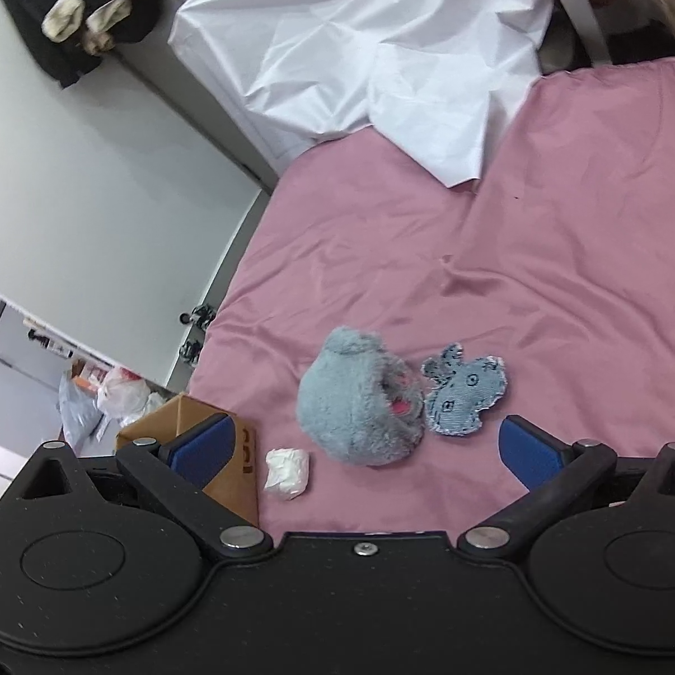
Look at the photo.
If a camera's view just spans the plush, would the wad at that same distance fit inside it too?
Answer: yes
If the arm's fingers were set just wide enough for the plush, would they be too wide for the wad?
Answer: yes
